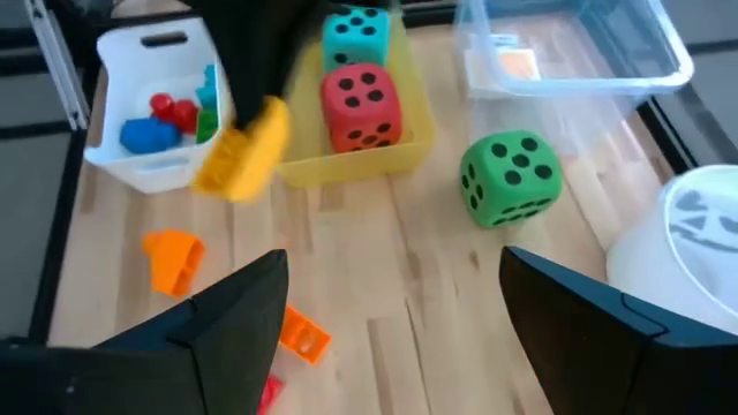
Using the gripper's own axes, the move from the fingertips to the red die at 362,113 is 16 mm left, 7 mm up and 306 mm forward.
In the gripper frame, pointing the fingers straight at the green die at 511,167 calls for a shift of 131 mm right and 39 mm down.
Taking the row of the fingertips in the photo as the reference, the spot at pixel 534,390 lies below it.
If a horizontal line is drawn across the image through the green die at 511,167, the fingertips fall below it.
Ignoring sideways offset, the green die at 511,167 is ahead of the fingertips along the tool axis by 262 mm.
